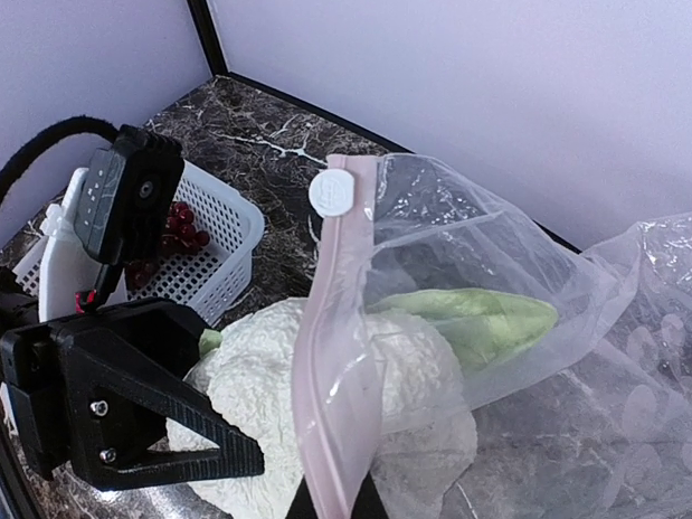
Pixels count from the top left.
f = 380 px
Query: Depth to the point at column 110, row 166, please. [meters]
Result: 0.119 m
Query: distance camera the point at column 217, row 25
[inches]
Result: 26.7 in
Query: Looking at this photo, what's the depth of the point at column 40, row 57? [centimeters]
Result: 46.3 cm
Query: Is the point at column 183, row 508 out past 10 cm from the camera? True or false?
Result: true
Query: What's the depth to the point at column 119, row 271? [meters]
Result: 0.143 m
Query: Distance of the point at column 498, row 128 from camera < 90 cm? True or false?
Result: true
